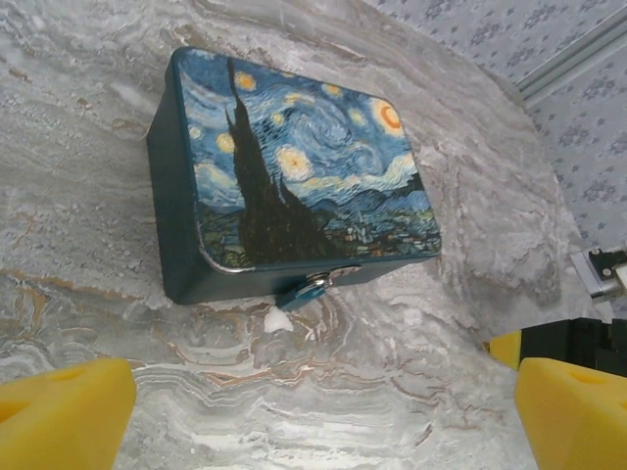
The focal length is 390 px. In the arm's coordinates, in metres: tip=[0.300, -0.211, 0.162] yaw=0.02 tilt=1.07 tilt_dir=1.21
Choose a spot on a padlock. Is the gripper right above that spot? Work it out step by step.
Padlock: at (312, 286)
Going straight down, the gripper lands at: (164, 414)
Gap right in the picture ≈ 0.067 m
Gap up in the picture ≈ 0.075 m
Picture right, in the arm's axes = (cos(yaw), sin(yaw)) = (cos(0.02), sin(0.02)) = (1.000, 0.020)
Picture up, in the arm's axes = (-sin(yaw), cos(yaw)) = (-0.020, 1.000)
Move = gap right × picture right + gap up × picture up = 0.067 × (1.000, 0.020) + 0.075 × (-0.020, 1.000) = (0.066, 0.076) m
New position = tip + move = (0.300, -0.211) + (0.066, 0.076) = (0.366, -0.135) m
Length of the move = √(0.066² + 0.076²) = 0.101 m
Lined up (within 0.02 m)? 0.101 ≥ 0.02, so no
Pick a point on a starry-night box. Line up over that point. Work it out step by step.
Starry-night box: at (295, 166)
Going straight down, the gripper lands at: (164, 414)
Gap right in the picture ≈ 0.028 m
Gap up in the picture ≈ 0.125 m
Picture right, in the arm's axes = (cos(yaw), sin(yaw)) = (cos(0.02), sin(0.02)) = (1.000, 0.020)
Picture up, in the arm's axes = (-sin(yaw), cos(yaw)) = (-0.020, 1.000)
Move = gap right × picture right + gap up × picture up = 0.028 × (1.000, 0.020) + 0.125 × (-0.020, 1.000) = (0.026, 0.126) m
New position = tip + move = (0.300, -0.211) + (0.026, 0.126) = (0.326, -0.085) m
Length of the move = √(0.026² + 0.126²) = 0.129 m
Lined up already (within 0.02 m)? 0.129 ≥ 0.02, so no
